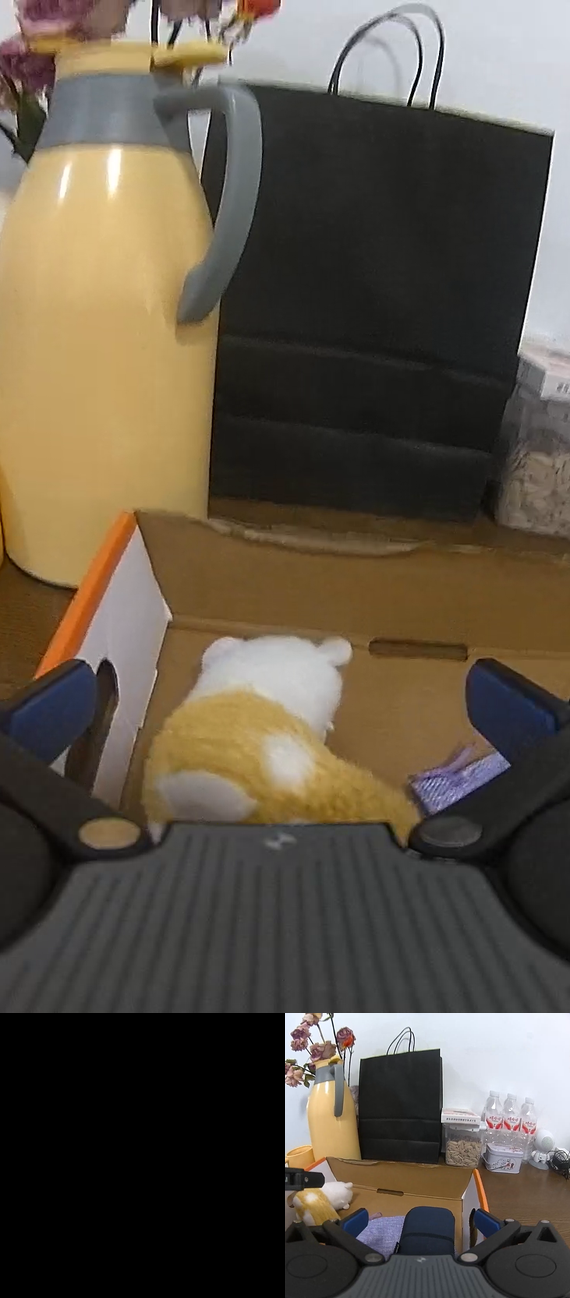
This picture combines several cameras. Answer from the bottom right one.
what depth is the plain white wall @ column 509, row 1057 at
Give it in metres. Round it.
0.43 meters.
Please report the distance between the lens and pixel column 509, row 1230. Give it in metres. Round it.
0.07 meters.
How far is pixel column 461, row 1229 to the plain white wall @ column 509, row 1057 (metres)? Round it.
0.54 meters.
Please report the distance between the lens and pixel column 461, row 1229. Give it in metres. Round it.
0.23 meters.
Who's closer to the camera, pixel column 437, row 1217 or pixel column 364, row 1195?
Pixel column 437, row 1217.
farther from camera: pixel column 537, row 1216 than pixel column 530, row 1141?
No.
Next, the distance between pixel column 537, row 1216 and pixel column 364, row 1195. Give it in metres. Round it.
0.35 meters.
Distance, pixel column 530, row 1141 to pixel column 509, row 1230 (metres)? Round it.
0.49 meters.
